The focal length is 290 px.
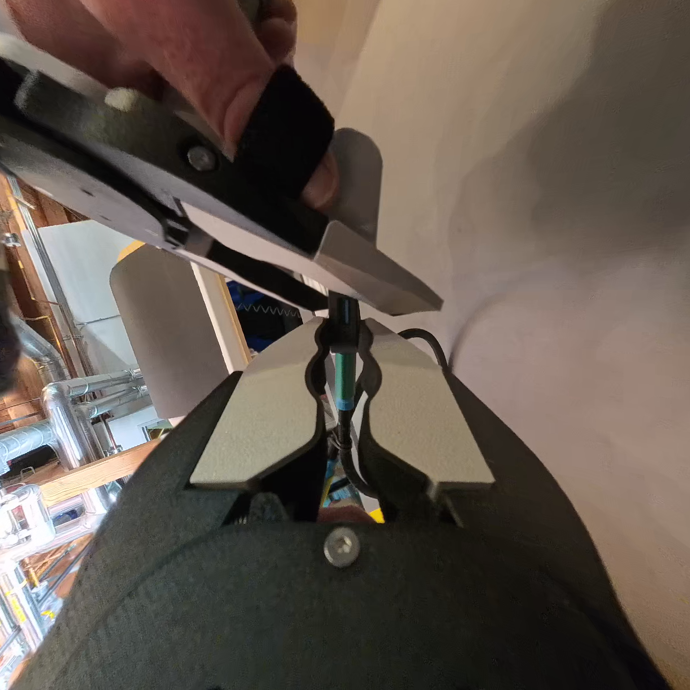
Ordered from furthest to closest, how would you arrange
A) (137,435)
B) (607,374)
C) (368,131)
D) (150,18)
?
(137,435) → (368,131) → (607,374) → (150,18)

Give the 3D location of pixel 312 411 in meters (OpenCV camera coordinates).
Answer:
(-0.009, 0.018, 0.079)

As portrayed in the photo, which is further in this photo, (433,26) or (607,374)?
(433,26)

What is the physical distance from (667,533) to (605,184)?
0.154 metres

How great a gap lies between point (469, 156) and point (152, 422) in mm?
4444

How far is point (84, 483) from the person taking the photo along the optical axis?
2.365m

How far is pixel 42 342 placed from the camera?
286.3 centimetres

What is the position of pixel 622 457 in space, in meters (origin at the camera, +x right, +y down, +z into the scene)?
(0.131, 0.053, 0.138)

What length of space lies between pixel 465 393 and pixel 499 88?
0.485ft

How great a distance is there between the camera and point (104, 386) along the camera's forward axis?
329.8cm

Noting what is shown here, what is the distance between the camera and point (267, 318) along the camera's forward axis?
225.0cm

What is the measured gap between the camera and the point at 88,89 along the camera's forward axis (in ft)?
0.232

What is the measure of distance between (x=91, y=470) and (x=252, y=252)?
3228mm

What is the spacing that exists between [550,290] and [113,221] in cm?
20.0

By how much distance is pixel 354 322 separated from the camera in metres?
0.130

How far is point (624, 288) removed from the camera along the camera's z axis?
0.116m

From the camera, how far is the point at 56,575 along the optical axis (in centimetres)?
278.5

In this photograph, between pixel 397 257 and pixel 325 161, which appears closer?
pixel 325 161

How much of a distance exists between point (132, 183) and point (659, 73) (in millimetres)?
164

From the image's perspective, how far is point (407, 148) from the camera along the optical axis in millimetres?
203

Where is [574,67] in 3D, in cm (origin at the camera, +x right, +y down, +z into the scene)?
(8.6, -10.4, 10.9)

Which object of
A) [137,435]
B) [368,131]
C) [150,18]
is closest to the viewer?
[150,18]
